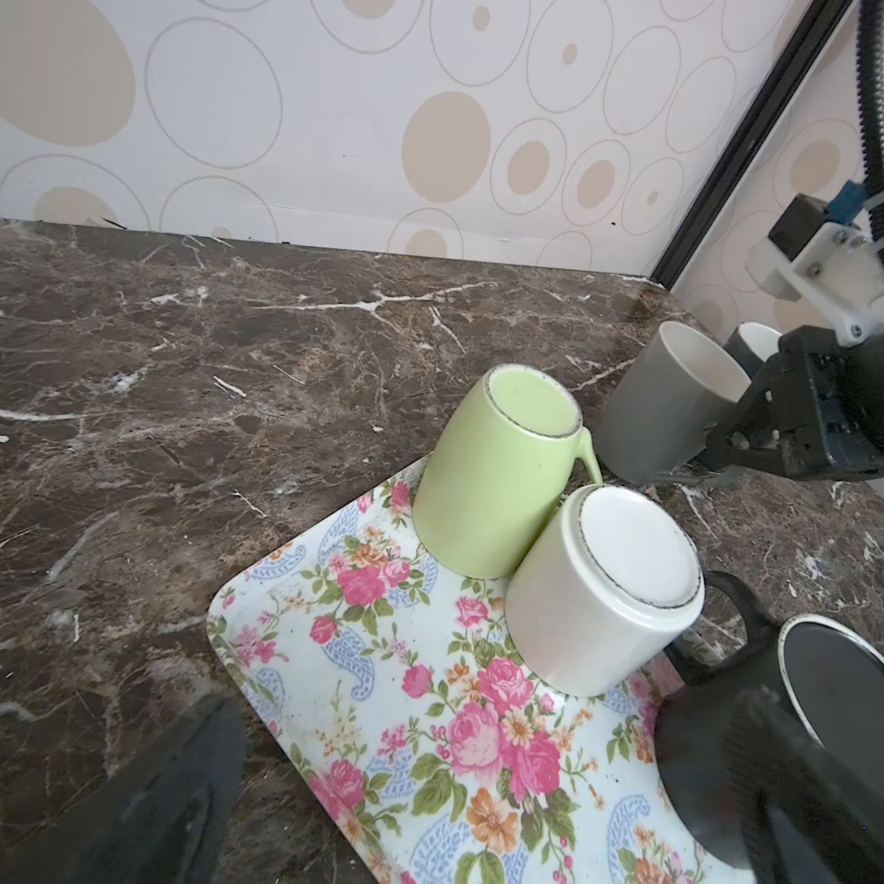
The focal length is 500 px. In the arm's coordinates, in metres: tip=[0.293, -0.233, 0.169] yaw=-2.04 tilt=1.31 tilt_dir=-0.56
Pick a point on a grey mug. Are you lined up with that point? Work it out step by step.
Grey mug: pixel (661, 412)
Going straight down, the gripper lands at: (343, 882)
Offset right in the picture ≈ 0.172 m
Offset up in the picture ≈ 0.245 m
Picture right, in the arm's axes = (cos(yaw), sin(yaw)) = (cos(-2.04), sin(-2.04)) = (-0.452, -0.892)
Picture up, in the arm's axes = (-sin(yaw), cos(yaw)) = (0.892, -0.452)
Move = offset right × picture right + offset up × picture up = 0.172 × (-0.452, -0.892) + 0.245 × (0.892, -0.452) = (0.141, -0.264) m
New position = tip + move = (0.293, -0.233) + (0.141, -0.264) = (0.434, -0.497) m
Length of the move = √(0.141² + (-0.264)²) = 0.299 m
Lined up (within 0.02 m)? 0.299 ≥ 0.02, so no
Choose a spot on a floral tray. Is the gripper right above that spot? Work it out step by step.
Floral tray: pixel (362, 689)
Going straight down, the gripper lands at: (343, 882)
Offset right in the picture ≈ -0.004 m
Offset up in the picture ≈ 0.068 m
Picture right, in the arm's axes = (cos(yaw), sin(yaw)) = (cos(-2.04), sin(-2.04)) = (-0.452, -0.892)
Picture up, in the arm's axes = (-sin(yaw), cos(yaw)) = (0.892, -0.452)
Move = offset right × picture right + offset up × picture up = -0.004 × (-0.452, -0.892) + 0.068 × (0.892, -0.452) = (0.062, -0.027) m
New position = tip + move = (0.293, -0.233) + (0.062, -0.027) = (0.355, -0.260) m
Length of the move = √(0.062² + (-0.027)²) = 0.068 m
Lined up (within 0.02 m)? 0.068 ≥ 0.02, so no
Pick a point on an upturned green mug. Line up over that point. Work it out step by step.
Upturned green mug: pixel (491, 474)
Going straight down, the gripper lands at: (343, 882)
Offset right in the picture ≈ 0.036 m
Offset up in the picture ≈ 0.144 m
Picture right, in the arm's axes = (cos(yaw), sin(yaw)) = (cos(-2.04), sin(-2.04)) = (-0.452, -0.892)
Picture up, in the arm's axes = (-sin(yaw), cos(yaw)) = (0.892, -0.452)
Move = offset right × picture right + offset up × picture up = 0.036 × (-0.452, -0.892) + 0.144 × (0.892, -0.452) = (0.112, -0.097) m
New position = tip + move = (0.293, -0.233) + (0.112, -0.097) = (0.405, -0.330) m
Length of the move = √(0.112² + (-0.097)²) = 0.148 m
Lined up before moving (within 0.02 m)? 0.148 ≥ 0.02, so no
